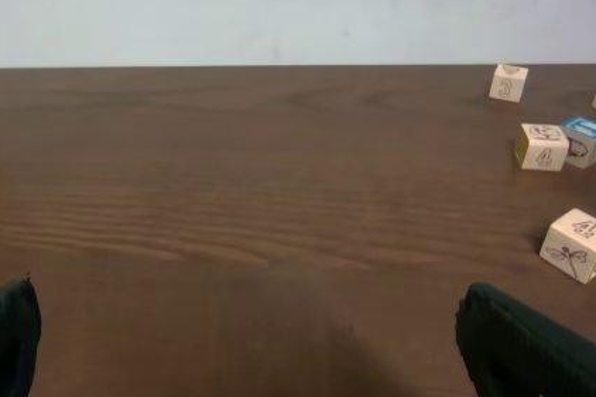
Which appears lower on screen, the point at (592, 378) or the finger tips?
In the photo, the point at (592, 378) appears lower than the finger tips.
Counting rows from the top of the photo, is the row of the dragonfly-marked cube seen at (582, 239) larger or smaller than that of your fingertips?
The row number is smaller for the dragonfly-marked cube seen at (582, 239).
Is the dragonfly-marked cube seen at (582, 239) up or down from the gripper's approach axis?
Shift down.
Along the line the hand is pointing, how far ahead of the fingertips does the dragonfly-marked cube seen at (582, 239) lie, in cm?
15.7 cm.
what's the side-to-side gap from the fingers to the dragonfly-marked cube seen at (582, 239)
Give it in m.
That's 0.207 m to the right.
